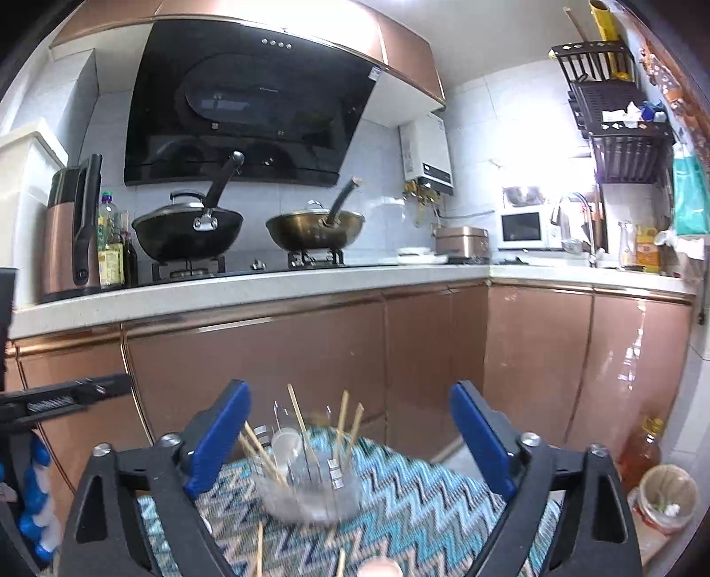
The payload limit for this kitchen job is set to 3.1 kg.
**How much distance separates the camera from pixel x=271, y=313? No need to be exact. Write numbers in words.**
forty-nine centimetres

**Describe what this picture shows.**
A robot gripper with blue pads is open over a cloth-covered table holding a clear container of sticks and utensils, in a kitchen with glossy brownish-pink cabinets, two pans on a stove and a black range hood.

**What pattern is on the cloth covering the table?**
The cloth has a zigzag pattern.

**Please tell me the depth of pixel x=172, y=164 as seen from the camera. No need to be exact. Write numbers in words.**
seventy centimetres

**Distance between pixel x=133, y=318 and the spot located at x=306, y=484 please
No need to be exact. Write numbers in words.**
thirty-six centimetres

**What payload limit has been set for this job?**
The payload limit is 3.1 kg.

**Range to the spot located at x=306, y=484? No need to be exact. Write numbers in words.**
twenty-eight centimetres

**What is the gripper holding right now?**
Nothing

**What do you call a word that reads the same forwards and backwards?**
It is called a palindrome.

